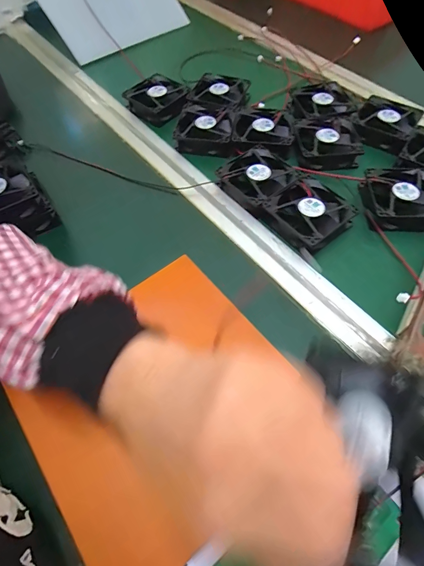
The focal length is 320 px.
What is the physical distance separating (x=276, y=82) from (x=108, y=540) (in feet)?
2.000

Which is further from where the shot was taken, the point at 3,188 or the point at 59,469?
the point at 3,188

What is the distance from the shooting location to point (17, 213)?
353 mm

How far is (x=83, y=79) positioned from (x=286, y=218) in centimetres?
49.9

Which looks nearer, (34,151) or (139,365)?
(139,365)

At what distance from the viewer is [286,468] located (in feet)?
0.374

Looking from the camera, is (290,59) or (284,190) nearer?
(284,190)

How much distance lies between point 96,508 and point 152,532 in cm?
4.2

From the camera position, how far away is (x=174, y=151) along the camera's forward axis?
0.468 meters

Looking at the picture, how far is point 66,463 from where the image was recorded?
0.221 m

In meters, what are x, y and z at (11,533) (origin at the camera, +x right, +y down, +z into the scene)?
(-0.120, 0.150, 0.192)

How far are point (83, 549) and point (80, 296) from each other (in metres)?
0.166

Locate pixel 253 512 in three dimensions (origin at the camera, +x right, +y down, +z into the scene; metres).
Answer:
(0.014, 0.079, 0.110)

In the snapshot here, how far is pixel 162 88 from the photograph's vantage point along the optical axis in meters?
0.494

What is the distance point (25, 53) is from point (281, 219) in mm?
664

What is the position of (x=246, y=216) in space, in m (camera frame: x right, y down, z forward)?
(0.042, -0.081, 0.390)

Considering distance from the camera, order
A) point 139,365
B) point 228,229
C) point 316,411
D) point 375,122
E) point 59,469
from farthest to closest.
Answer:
point 375,122 > point 228,229 > point 59,469 > point 139,365 > point 316,411

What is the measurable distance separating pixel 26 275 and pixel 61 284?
2.8cm

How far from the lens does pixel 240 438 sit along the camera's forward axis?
116mm

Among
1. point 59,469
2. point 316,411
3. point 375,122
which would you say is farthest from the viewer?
point 375,122

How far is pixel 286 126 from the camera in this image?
45.6 cm

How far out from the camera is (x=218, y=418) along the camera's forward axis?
0.397 feet

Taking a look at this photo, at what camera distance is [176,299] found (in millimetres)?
339
